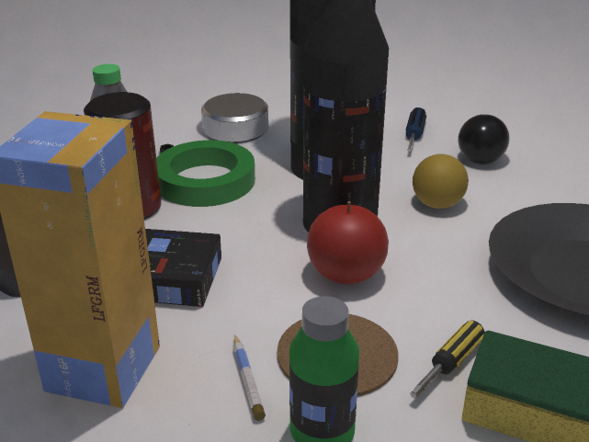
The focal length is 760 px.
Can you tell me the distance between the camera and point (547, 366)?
1.790ft

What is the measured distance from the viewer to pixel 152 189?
30.67 inches

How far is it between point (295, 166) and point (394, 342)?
0.302 metres

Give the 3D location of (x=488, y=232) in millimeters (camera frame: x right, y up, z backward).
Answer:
(193, -12, -767)

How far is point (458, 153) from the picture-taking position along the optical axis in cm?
91.6

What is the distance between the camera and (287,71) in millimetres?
1149

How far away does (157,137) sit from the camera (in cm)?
95.7

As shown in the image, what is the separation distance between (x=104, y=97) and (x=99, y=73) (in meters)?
0.072

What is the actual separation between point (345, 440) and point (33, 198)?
267mm

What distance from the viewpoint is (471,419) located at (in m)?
0.549

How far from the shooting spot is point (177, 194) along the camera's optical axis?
809 millimetres

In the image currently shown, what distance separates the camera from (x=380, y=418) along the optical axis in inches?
21.91

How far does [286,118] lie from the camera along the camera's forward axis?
1.004 meters

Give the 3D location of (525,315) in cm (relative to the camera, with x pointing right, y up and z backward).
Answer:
(19.6, -8.1, -65.7)

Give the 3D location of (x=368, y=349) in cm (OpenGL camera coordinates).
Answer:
(5.9, -10.3, -61.4)

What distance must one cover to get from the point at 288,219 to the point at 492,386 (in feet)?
1.049
